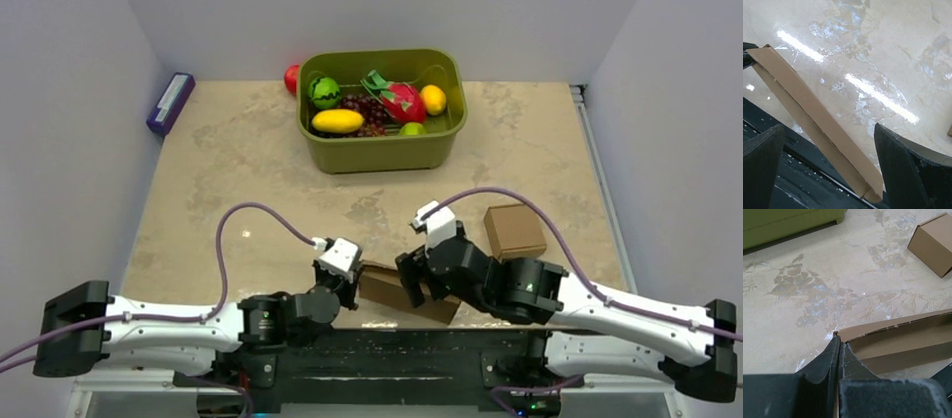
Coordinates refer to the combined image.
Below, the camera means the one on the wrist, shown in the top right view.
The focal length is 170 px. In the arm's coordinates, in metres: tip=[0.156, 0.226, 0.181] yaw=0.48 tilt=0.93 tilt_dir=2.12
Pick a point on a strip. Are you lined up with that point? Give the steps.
Strip: pixel (813, 116)
Spot straight below the gripper: (838, 121)
Offset right in the picture ≈ -0.018 m
Offset up in the picture ≈ 0.011 m
Picture right, in the arm's axes = (cos(yaw), sin(yaw)) = (cos(0.48), sin(0.48)) = (0.887, 0.462)
Picture up, in the arm's axes = (-sin(yaw), cos(yaw)) = (-0.462, 0.887)
Move = offset right × picture right + offset up × picture up = -0.018 × (0.887, 0.462) + 0.011 × (-0.462, 0.887) = (-0.021, 0.001) m
Goal = tip + move = (0.156, 0.226) + (-0.021, 0.001) = (0.135, 0.227) m
Length of the move = √((-0.021)² + 0.001²) = 0.021 m
Lined up (within 0.02 m)? 0.021 ≥ 0.02, so no
